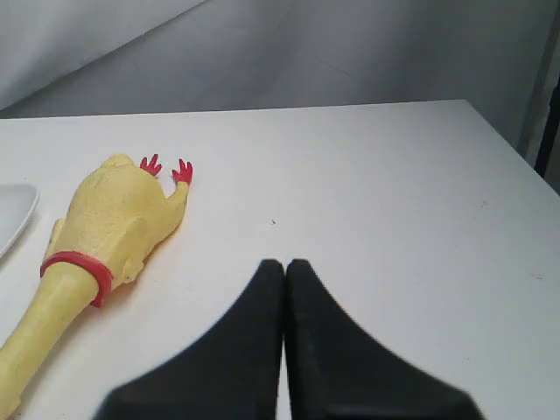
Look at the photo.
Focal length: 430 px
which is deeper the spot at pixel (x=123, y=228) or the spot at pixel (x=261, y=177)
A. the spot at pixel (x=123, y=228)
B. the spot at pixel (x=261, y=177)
B
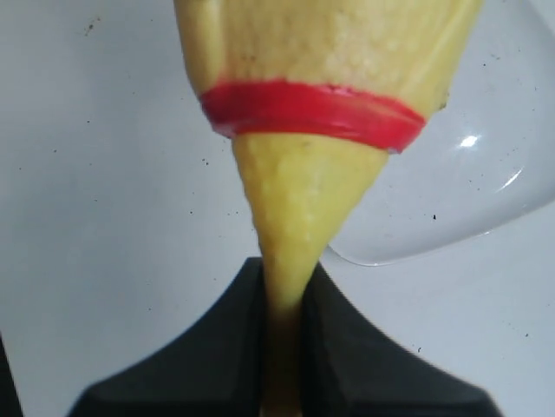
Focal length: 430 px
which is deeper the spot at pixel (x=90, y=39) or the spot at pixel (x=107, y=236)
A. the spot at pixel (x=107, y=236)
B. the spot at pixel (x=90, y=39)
B
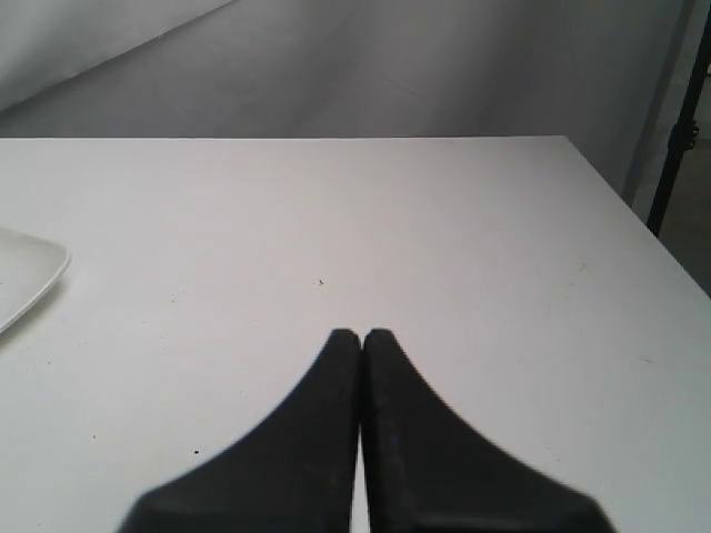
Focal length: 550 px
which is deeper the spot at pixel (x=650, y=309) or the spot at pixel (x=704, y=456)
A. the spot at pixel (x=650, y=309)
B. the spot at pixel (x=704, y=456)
A
